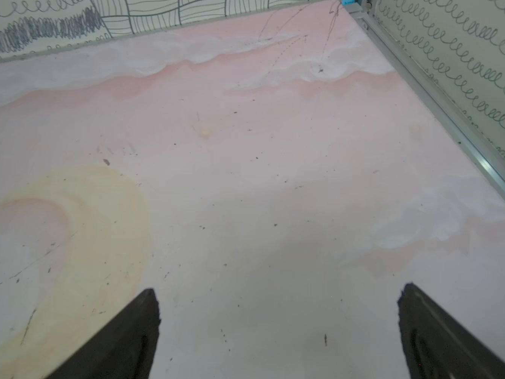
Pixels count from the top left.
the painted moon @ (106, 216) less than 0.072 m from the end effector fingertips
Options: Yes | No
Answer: No
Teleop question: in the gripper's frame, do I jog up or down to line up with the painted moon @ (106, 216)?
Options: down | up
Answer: down
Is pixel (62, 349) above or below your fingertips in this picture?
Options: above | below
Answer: below
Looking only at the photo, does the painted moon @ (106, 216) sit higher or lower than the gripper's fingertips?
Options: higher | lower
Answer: higher
